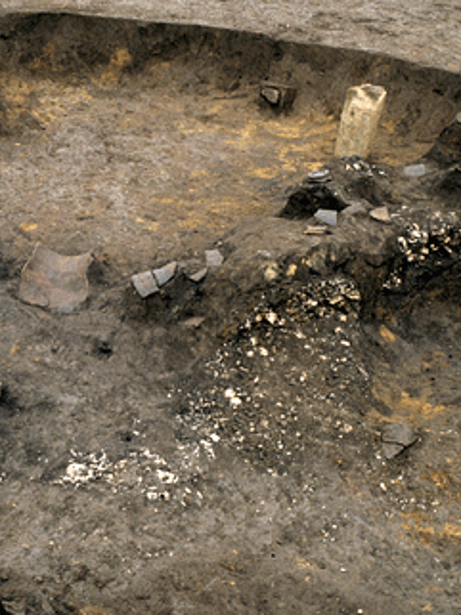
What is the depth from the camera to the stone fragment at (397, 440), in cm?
355.1
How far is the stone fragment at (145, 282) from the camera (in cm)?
427.1
